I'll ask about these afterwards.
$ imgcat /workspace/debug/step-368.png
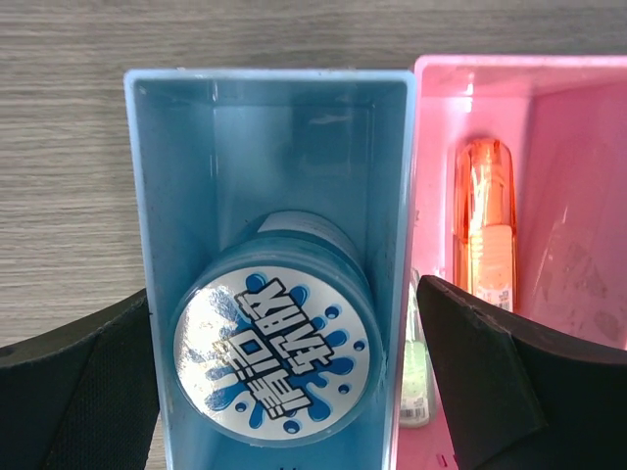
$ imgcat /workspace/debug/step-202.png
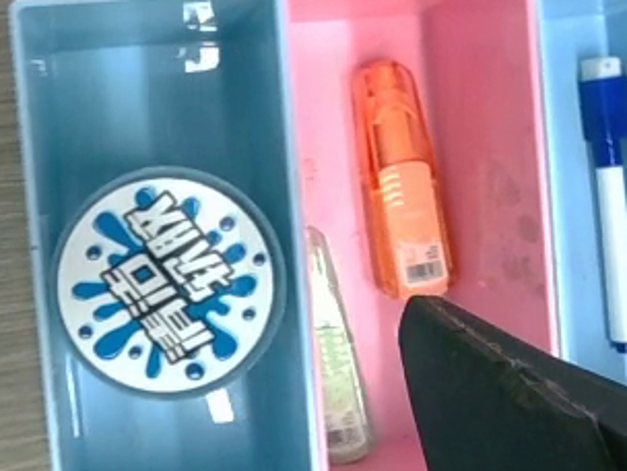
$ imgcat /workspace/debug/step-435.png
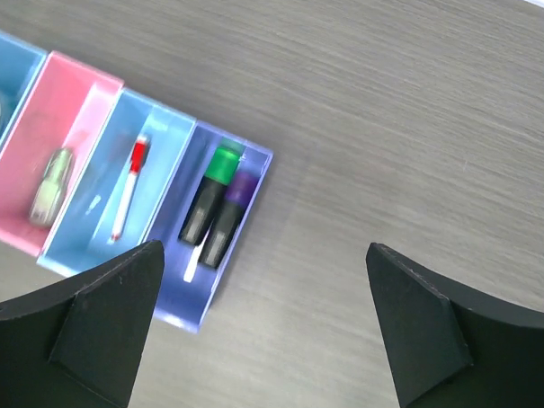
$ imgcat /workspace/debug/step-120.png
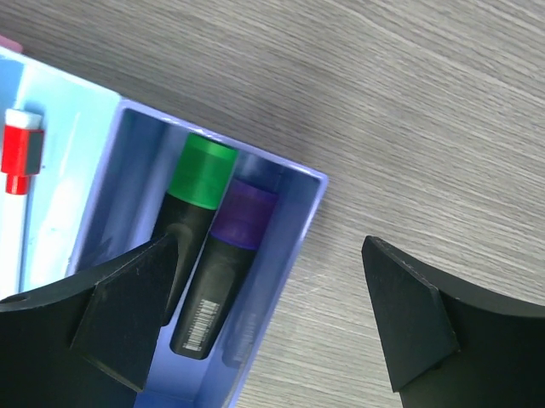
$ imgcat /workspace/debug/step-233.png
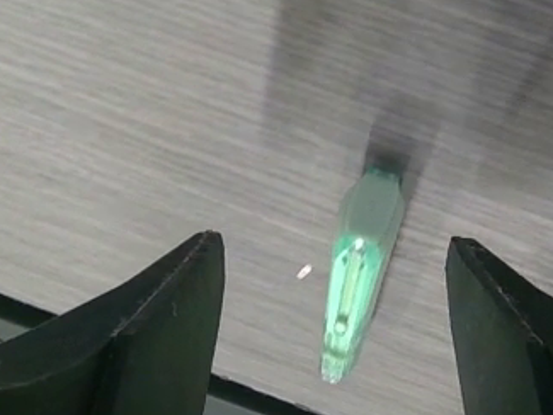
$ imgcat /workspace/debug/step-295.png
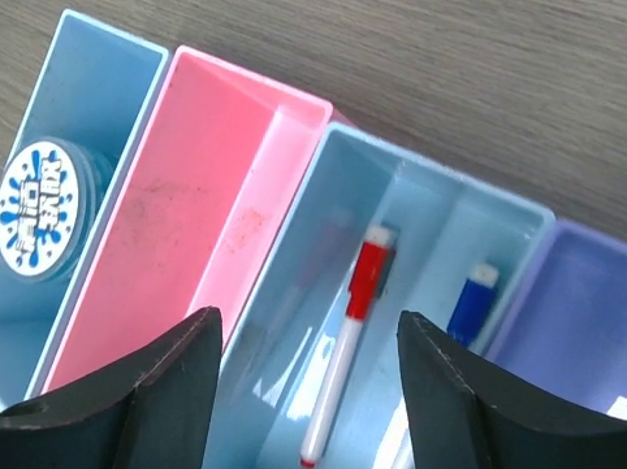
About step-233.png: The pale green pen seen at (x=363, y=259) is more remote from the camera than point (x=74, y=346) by seven centimetres.
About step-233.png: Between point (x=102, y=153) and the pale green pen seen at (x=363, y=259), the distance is nine centimetres.
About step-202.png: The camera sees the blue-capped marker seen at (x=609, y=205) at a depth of thirty-three centimetres.
